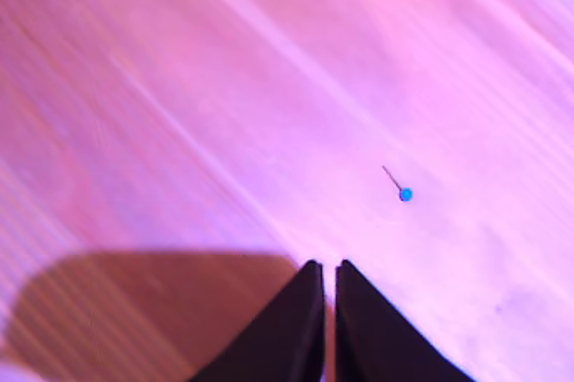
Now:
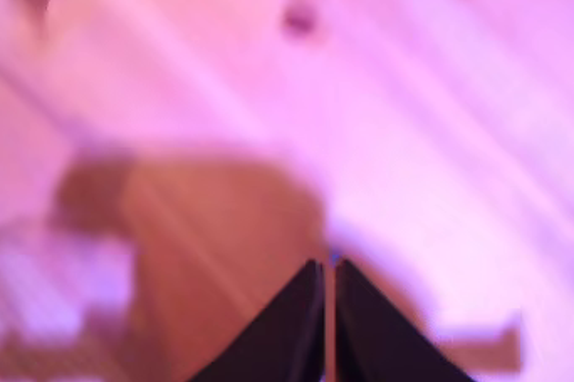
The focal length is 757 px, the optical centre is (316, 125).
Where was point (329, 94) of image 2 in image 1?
[385, 20]
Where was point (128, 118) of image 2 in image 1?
[160, 56]
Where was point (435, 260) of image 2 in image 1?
[522, 196]
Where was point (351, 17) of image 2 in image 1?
out of view
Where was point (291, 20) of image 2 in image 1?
out of view
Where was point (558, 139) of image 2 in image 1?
out of view
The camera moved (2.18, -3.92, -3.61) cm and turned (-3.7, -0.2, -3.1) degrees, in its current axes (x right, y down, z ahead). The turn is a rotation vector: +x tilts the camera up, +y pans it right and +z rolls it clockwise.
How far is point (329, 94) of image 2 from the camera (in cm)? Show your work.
Match in image 1: (385, 20)
Lens distortion: small
Corrected for the turn = (385, 20) rotated by (3.7, 0.2, 3.1) degrees = (395, -26)
Disparity in y = -26 - 94 = -120 px
Pixels from centre = -26 - 125 = -151 px
Depth = (focal length * move down - pixels from centre * move ahead) / disparity = (757 * (-3.92) - (-151) * (-3.61)) / (-120) = (-2967.44 - 545.11) / (-120) = -3512.55 / (-120) = 29.3 cm
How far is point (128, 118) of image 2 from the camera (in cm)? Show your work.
Match in image 1: (160, 56)
Lens distortion: small
Corrected for the turn = (160, 56) rotated by (3.7, 0.2, 3.1) degrees = (167, -2)
Disparity in y = -2 - 118 = -120 px
Pixels from centre = -2 - 125 = -127 px
Depth = (focal length * move down - pixels from centre * move ahead) / disparity = (757 * (-3.92) - (-127) * (-3.61)) / (-120) = (-2967.44 - 458.47) / (-120) = -3425.91 / (-120) = 28.5 cm
